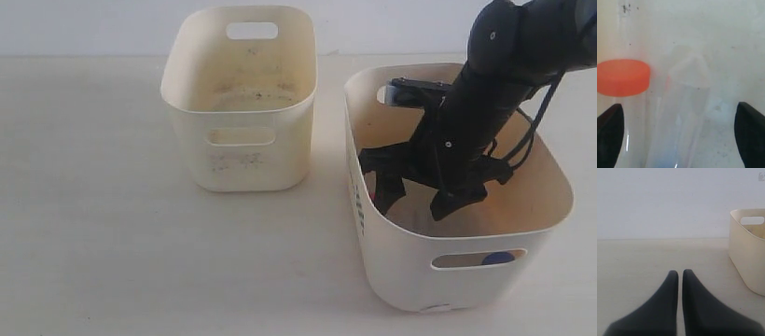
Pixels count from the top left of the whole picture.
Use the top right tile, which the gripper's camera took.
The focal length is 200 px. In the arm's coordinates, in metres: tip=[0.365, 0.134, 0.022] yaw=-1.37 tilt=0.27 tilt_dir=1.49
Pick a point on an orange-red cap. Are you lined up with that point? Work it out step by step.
Orange-red cap: at (621, 76)
Spot straight below the gripper: (686, 102)
Offset right in the image ≈ -0.035 m
Offset up in the image ≈ 0.022 m
Image right, in the arm's axes = (cos(yaw), sin(yaw)) = (cos(-1.37), sin(-1.37)) = (0.199, -0.980)
Image up, in the arm's axes = (-sin(yaw), cos(yaw)) = (0.980, 0.199)
Move = offset right × image right + offset up × image up = -0.035 × (0.199, -0.980) + 0.022 × (0.980, 0.199) = (0.015, 0.039) m
New position = tip + move = (0.365, 0.134) + (0.015, 0.039) = (0.380, 0.173) m
Length of the move = √(0.015² + 0.039²) = 0.042 m
Lined up (within 0.02 m)? 0.042 ≥ 0.02, so no
